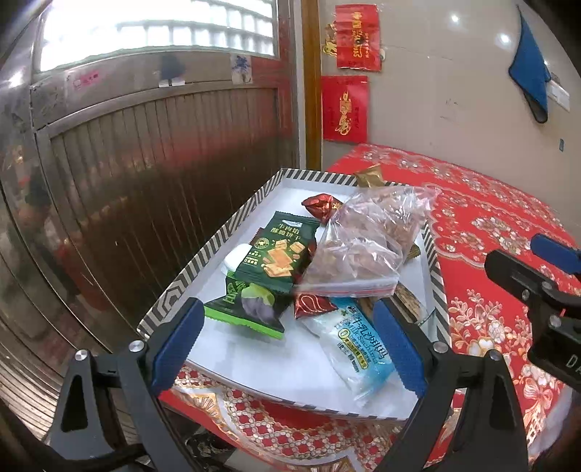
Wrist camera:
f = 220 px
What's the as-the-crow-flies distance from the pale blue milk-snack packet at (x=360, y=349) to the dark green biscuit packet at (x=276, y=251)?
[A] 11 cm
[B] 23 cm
A
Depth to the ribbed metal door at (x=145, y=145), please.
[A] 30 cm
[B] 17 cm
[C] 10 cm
A
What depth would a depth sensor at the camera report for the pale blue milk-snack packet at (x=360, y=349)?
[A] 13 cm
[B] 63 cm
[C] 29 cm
A
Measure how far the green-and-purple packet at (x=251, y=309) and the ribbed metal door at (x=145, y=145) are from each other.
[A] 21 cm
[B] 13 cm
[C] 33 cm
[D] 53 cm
C
